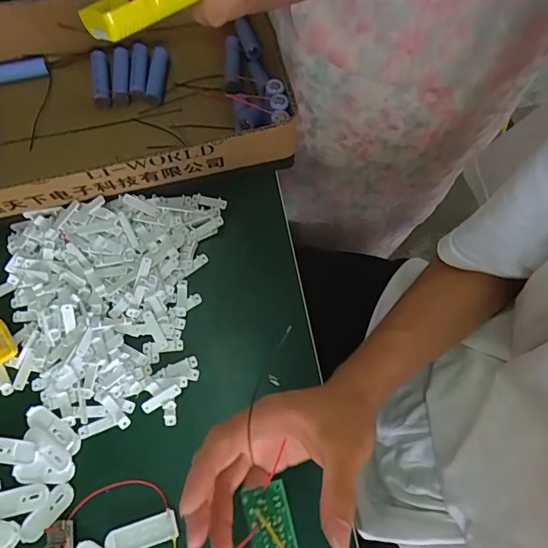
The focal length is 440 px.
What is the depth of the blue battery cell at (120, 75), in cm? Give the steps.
Edges: (121, 46), (119, 104)
Physical span ≈ 6.5 cm
Apparent span = √((121 - 119)² + (104 - 46)²) = 58 px
Depth = focal length · physical span / apparent span = 440 · 6.5 / 58 = 49.3 cm
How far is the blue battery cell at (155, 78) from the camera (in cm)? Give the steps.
Edges: (162, 46), (153, 102)
Physical span ≈ 6.4 cm
Apparent span = √((162 - 153)² + (102 - 46)²) = 57 px
Depth = focal length · physical span / apparent span = 440 · 6.4 / 57 = 49.4 cm
